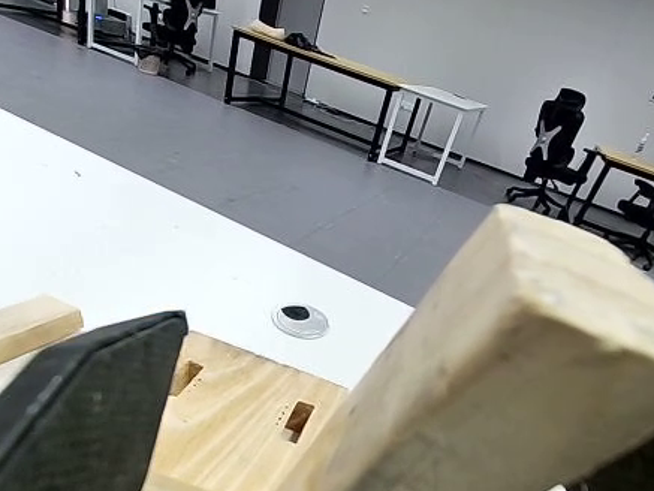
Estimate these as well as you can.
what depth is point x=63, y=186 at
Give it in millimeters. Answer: 540 mm
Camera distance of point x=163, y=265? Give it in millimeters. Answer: 446 mm
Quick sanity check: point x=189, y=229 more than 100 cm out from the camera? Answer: no
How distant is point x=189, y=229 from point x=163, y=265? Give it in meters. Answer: 0.078 m
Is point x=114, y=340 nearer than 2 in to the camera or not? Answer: no
